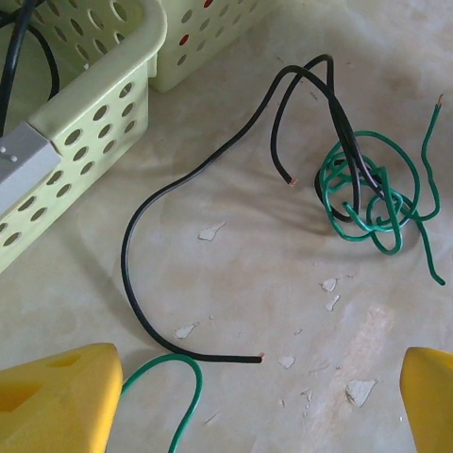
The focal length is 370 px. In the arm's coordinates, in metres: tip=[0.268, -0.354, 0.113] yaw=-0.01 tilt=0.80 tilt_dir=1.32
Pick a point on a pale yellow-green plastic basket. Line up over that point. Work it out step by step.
Pale yellow-green plastic basket: pixel (101, 30)
Spot straight below the gripper: (214, 358)
Gap right in the image ≈ -0.062 m
Gap up in the image ≈ 0.136 m
Image right, in the arm's axes = (cos(yaw), sin(yaw)) = (cos(-0.01), sin(-0.01)) = (1.000, -0.010)
Image up, in the arm's axes = (-sin(yaw), cos(yaw)) = (0.010, 1.000)
Move = gap right × image right + gap up × image up = -0.062 × (1.000, -0.010) + 0.136 × (0.010, 1.000) = (-0.061, 0.137) m
New position = tip + move = (0.268, -0.354) + (-0.061, 0.137) = (0.207, -0.217) m
Length of the move = √((-0.061)² + 0.137²) = 0.150 m
Lined up before moving (within 0.02 m)? 0.150 ≥ 0.02, so no
